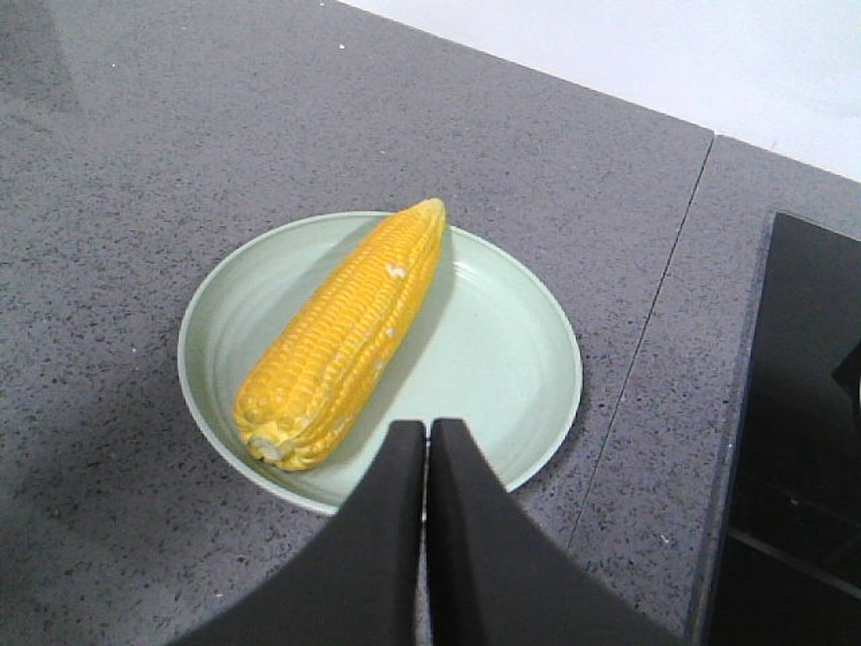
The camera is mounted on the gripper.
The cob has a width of 47 millimetres.
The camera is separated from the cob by 276 millimetres.
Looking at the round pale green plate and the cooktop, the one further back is the round pale green plate.
